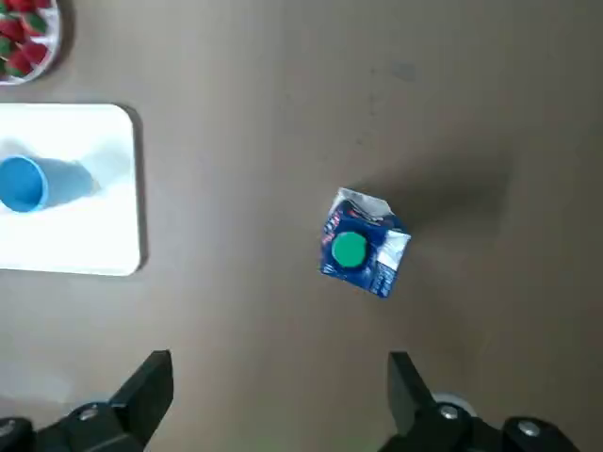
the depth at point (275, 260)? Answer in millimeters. About 565 millimetres
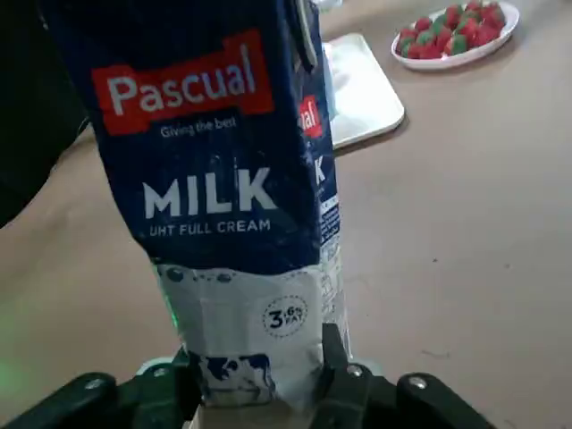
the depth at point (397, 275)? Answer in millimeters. About 319 millimetres
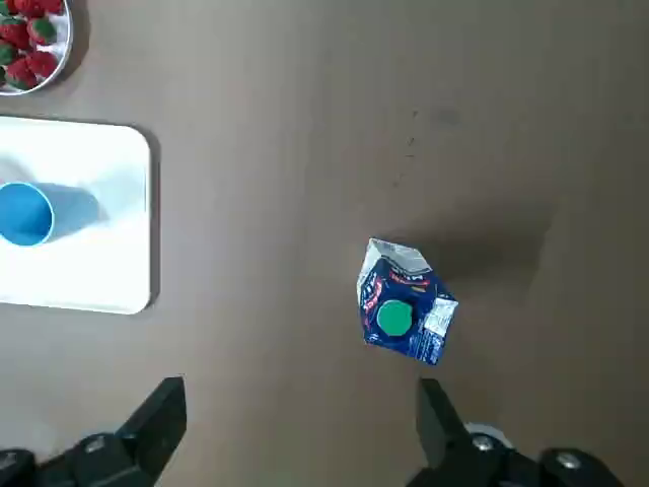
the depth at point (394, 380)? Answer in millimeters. About 587 millimetres
